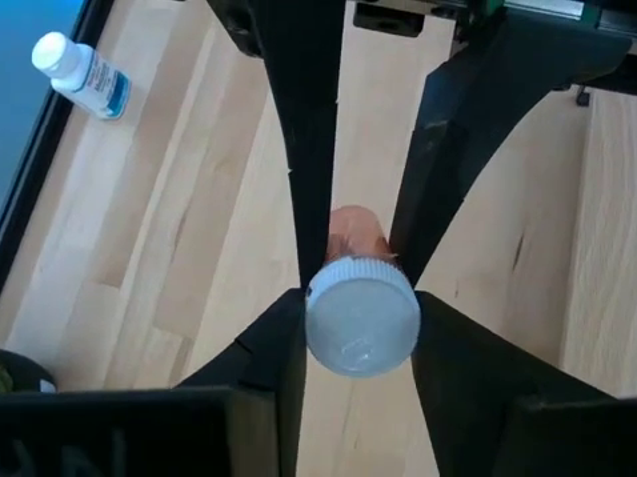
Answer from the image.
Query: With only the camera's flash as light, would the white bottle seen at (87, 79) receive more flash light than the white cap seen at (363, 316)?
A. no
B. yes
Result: A. no
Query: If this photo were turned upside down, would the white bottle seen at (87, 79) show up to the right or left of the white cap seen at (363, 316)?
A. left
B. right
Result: B. right
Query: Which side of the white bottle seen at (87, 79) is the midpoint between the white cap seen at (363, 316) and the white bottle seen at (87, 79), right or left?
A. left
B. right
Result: B. right
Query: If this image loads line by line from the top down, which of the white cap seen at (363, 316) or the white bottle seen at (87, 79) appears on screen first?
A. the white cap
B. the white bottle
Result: B. the white bottle
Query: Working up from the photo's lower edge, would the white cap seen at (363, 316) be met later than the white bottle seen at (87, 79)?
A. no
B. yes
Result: A. no
